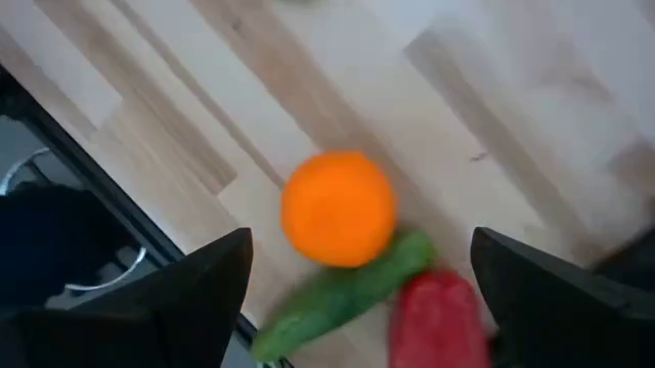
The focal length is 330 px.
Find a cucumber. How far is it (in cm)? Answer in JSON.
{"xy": [338, 292], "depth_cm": 23.6}
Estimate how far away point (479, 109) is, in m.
0.227
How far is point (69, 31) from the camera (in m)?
0.249
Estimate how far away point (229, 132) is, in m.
0.250
